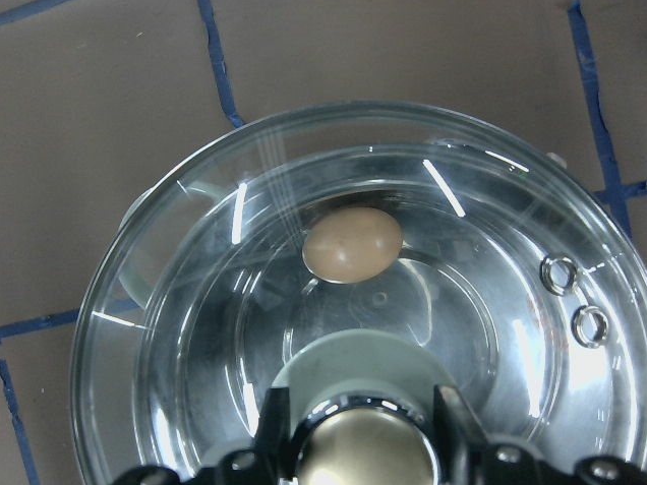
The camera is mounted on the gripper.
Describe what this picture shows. A gripper is held over a large clear bowl with a brown egg visible in it, on a brownish surface marked with blue lines.
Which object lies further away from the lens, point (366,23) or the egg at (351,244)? Point (366,23).
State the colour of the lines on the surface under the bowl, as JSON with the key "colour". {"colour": "blue"}
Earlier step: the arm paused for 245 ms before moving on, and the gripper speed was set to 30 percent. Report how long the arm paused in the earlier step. 245 ms
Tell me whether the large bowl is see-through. Yes, it is.
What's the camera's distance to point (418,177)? Approximately 22.8 centimetres.
